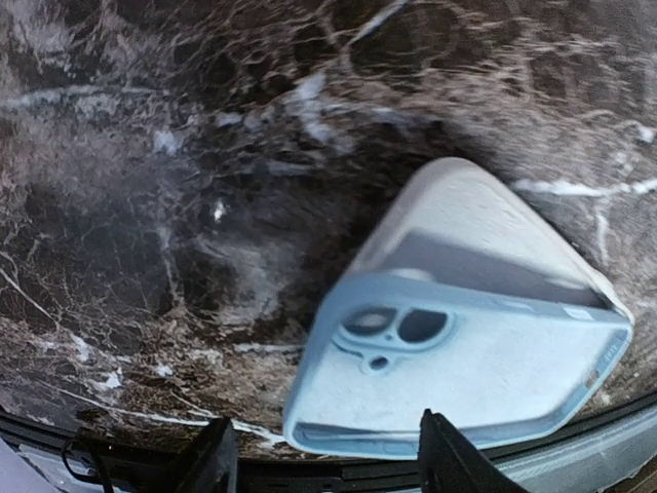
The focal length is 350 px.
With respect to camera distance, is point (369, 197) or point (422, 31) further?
point (369, 197)

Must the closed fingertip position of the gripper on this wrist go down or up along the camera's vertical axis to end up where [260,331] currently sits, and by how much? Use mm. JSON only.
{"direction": "up", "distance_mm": 22}

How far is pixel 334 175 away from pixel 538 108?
71 mm

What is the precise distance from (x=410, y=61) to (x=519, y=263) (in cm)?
7.3

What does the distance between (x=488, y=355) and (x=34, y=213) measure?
0.176m

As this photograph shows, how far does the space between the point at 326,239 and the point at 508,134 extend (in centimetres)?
6.9

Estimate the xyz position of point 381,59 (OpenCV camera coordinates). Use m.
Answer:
(0.016, -0.051, 0.085)

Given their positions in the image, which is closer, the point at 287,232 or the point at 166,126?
the point at 166,126

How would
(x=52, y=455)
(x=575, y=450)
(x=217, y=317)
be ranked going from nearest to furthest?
1. (x=217, y=317)
2. (x=52, y=455)
3. (x=575, y=450)

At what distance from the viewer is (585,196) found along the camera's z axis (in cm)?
11.1

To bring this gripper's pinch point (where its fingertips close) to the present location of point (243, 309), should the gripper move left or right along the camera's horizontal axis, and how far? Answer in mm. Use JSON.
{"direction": "left", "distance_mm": 31}

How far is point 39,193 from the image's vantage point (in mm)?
96

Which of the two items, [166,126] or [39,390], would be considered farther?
[39,390]

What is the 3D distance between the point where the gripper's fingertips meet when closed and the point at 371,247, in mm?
55

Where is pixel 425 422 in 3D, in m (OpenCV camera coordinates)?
(0.030, 0.050, 0.089)

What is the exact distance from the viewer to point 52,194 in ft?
0.317

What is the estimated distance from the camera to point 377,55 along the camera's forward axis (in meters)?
0.084

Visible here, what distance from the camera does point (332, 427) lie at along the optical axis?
0.410ft

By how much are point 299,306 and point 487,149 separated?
0.278ft

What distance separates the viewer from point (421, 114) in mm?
94

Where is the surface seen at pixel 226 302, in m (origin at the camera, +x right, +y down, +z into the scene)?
(-0.034, 0.020, 0.125)

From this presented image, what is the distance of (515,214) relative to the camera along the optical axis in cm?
9.7

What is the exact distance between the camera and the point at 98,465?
7.69 inches

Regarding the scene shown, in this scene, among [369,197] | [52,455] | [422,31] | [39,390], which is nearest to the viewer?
[422,31]

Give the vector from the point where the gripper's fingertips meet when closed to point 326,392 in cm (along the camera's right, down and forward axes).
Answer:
(0.0, -0.5, 2.0)

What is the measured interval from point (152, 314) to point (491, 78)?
14.5 centimetres

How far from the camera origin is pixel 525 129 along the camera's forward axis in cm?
9.7
